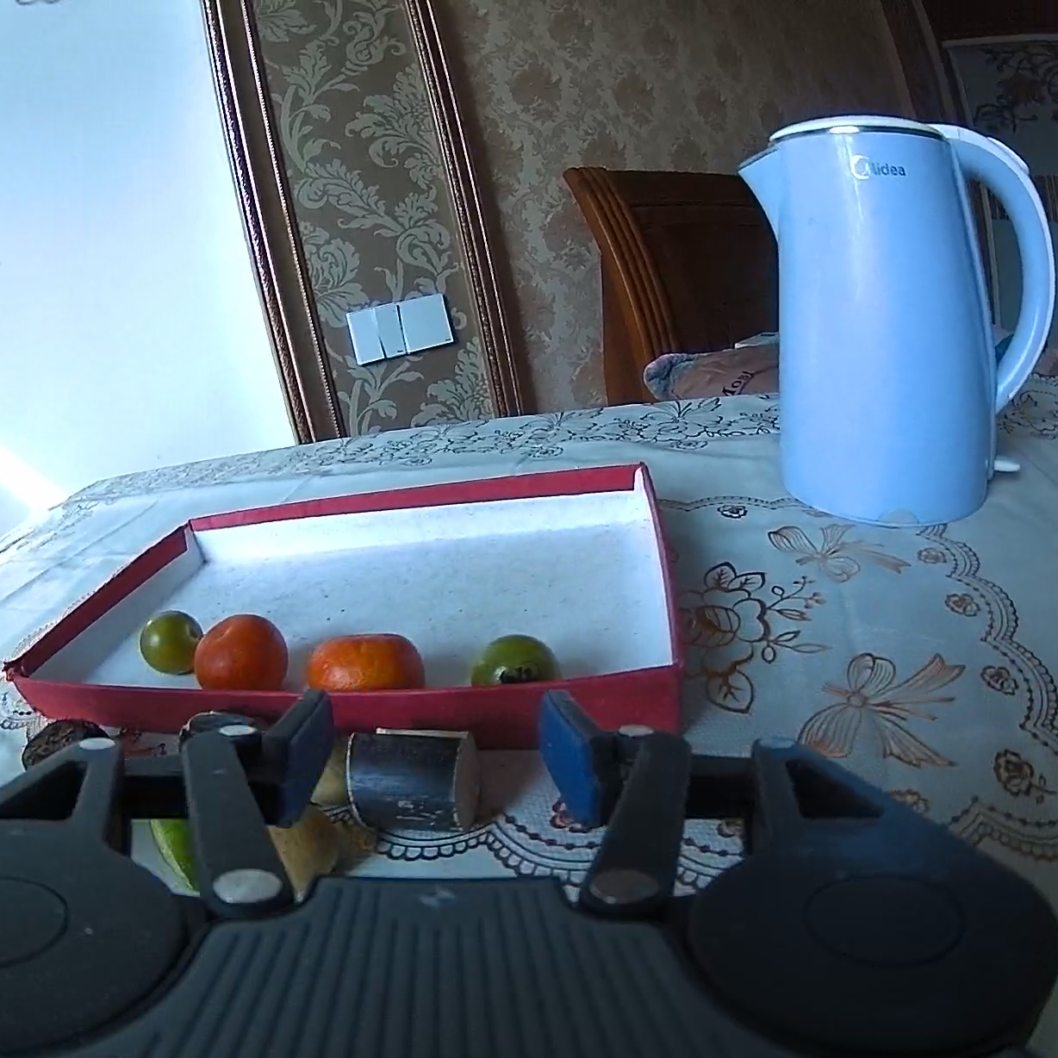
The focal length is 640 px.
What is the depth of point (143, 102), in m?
0.799
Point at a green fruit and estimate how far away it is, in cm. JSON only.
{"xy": [170, 636], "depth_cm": 30.6}
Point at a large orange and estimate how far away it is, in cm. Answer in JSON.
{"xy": [357, 662], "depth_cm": 23.6}
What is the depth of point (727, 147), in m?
1.280
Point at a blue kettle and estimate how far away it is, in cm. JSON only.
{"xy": [897, 387], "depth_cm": 27.8}
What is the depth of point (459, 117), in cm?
97.6
